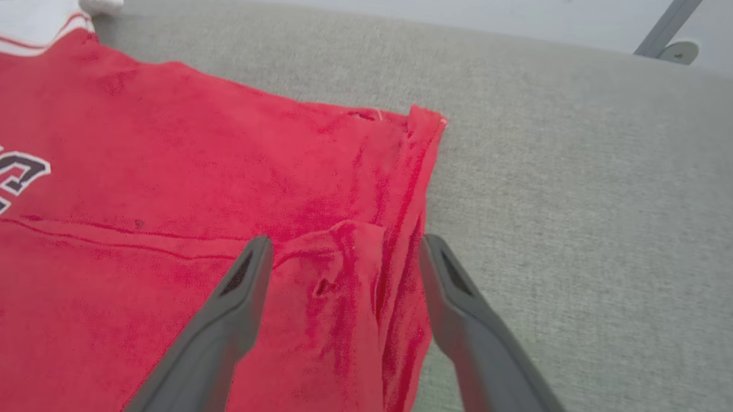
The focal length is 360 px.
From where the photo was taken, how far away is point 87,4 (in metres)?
0.253

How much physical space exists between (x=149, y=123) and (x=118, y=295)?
0.106 m

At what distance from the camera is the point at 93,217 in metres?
0.176

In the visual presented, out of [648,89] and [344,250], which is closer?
[344,250]

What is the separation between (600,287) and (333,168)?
0.146 metres

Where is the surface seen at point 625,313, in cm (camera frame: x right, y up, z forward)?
(12.4, -5.1, 18.4)

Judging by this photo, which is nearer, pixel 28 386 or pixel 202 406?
pixel 202 406

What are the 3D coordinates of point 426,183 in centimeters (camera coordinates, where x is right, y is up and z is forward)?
(3.1, 1.1, 19.0)

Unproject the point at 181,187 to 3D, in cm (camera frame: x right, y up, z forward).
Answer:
(-10.0, 0.9, 18.9)

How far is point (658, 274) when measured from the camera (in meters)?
0.195

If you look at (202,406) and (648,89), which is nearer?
(202,406)

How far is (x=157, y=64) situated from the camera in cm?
22.2

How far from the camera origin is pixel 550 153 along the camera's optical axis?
0.745 feet

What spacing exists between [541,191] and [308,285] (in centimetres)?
14.1

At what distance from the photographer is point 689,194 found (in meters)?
0.223

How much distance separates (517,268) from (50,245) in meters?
0.229

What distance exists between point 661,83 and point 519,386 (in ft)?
1.021

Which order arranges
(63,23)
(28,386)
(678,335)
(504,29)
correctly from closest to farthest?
(28,386) < (678,335) < (63,23) < (504,29)

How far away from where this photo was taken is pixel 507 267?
18.8cm

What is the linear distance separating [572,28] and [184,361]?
1.686 feet

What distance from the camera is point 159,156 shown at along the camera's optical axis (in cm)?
19.7

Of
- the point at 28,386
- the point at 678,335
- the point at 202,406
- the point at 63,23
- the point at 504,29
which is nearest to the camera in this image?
the point at 202,406

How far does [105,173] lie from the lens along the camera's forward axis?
19.0 centimetres
